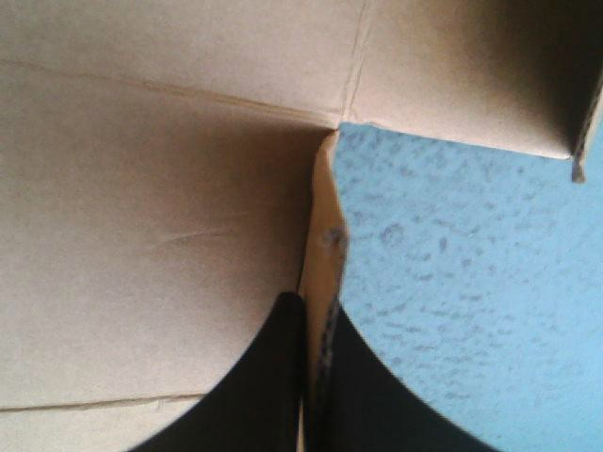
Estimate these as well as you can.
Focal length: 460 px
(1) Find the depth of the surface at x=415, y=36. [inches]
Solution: 5.7
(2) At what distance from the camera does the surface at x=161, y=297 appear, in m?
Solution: 0.145
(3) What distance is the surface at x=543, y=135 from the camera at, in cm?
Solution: 17.8
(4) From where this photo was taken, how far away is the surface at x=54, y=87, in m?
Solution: 0.116
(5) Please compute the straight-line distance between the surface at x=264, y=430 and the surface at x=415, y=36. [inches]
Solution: 4.9
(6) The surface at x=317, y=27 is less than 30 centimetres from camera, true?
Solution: Yes.
